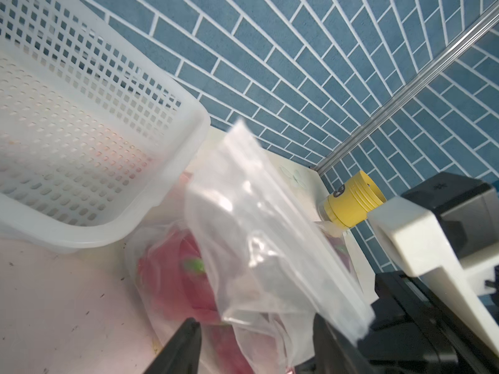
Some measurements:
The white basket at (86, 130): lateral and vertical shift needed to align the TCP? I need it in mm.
left 239 mm; up 38 mm
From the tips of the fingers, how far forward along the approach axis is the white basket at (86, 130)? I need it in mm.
240 mm
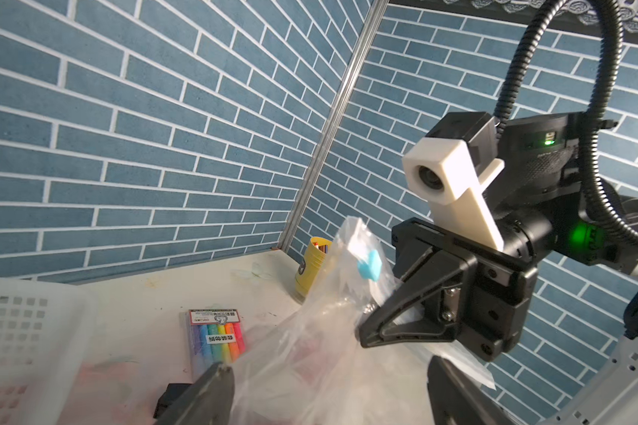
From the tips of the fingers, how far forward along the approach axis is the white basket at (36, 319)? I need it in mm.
152 mm
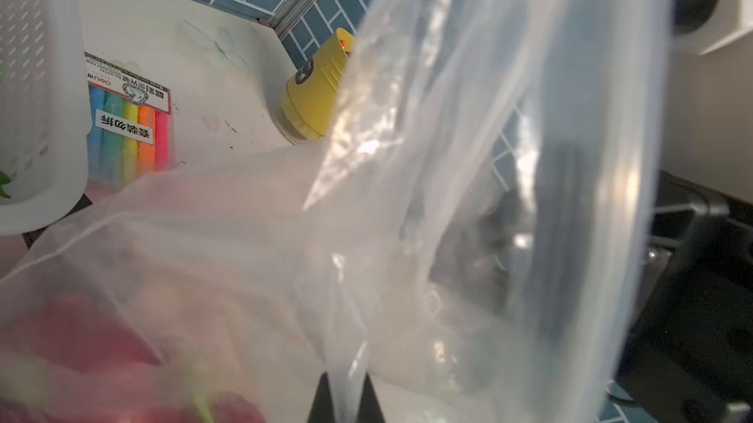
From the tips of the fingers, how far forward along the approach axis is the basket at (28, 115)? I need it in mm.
147 mm
